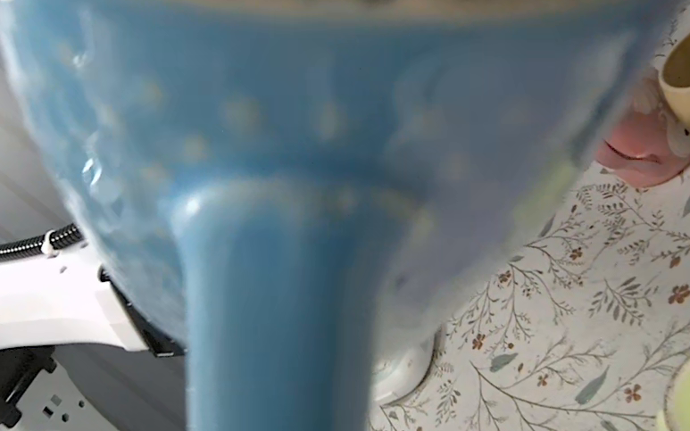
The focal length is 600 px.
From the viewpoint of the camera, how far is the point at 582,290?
22.52 inches

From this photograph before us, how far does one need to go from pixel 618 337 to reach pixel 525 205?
0.488 m

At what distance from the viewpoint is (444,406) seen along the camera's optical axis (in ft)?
2.064

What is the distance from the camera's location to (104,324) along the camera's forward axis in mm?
325

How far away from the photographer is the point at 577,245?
61.4cm

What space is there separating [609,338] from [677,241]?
91 millimetres

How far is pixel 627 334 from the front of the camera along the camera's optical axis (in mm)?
504

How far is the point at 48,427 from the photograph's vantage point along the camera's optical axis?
438 mm

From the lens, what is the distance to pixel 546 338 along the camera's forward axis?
1.870ft

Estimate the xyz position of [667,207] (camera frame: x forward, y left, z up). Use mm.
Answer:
(551, -267, 10)

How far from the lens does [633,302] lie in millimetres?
518

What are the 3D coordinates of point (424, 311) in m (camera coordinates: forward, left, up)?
(0.069, -0.008, -0.010)

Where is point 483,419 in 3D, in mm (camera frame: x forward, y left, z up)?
(574, -117, -167)

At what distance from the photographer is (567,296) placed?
0.584 metres
